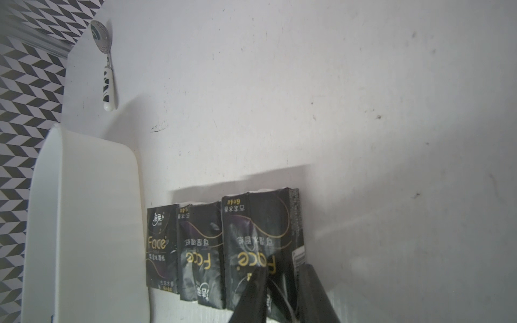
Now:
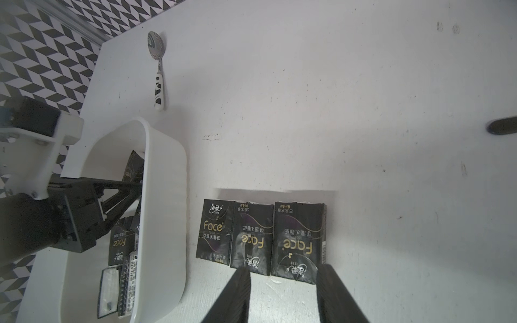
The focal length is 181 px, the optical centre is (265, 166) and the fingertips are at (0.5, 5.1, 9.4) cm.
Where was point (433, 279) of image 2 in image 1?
out of view
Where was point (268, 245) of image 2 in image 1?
[217, 264]
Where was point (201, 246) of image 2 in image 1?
[149, 271]
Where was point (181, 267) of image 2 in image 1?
[142, 299]
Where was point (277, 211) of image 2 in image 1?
[224, 212]
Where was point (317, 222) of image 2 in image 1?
[279, 220]
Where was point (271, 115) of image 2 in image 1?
[216, 77]
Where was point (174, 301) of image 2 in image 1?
out of view
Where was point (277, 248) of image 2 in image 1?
[229, 268]
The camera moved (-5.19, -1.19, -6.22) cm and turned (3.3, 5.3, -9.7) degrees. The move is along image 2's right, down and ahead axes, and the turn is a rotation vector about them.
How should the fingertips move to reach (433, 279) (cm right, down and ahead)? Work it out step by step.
Same point in image 1: out of view, so can't triangulate
Estimated depth: about 13.0 cm
Right of the camera: about 12.1 cm
Down from the camera: about 7.6 cm
Offset = (right, down, depth) - fingertips = (12.1, 7.6, 13.0) - (0.5, 5.1, 9.4) = (11.6, 2.5, 3.6) cm
Would closing now pinch that exact spot? no
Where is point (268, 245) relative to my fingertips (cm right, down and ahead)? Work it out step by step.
Same point in image 1: (217, 264)
Lens distortion: small
Corrected for the turn = (217, 264) rotated by (-3.3, -5.3, 9.7) degrees = (179, 270)
Shift in x = 179 - 268 = -89 px
Pixels from centre = 179 - 265 = -86 px
Depth = (focal length * move right - pixels from centre * move ahead) / shift = (181 * (-5.19) - (-86) * (-6.22)) / (-89) = (-939.39 - 534.92) / (-89) = -1474.31 / (-89) = 16.6 cm
Right of the camera: about 0.2 cm
Down from the camera: about 6.7 cm
Offset = (right, down, depth) - fingertips = (0.2, 6.7, 16.6) - (0.5, 5.1, 9.4) = (-0.3, 1.6, 7.2) cm
Would closing now pinch that exact spot? no
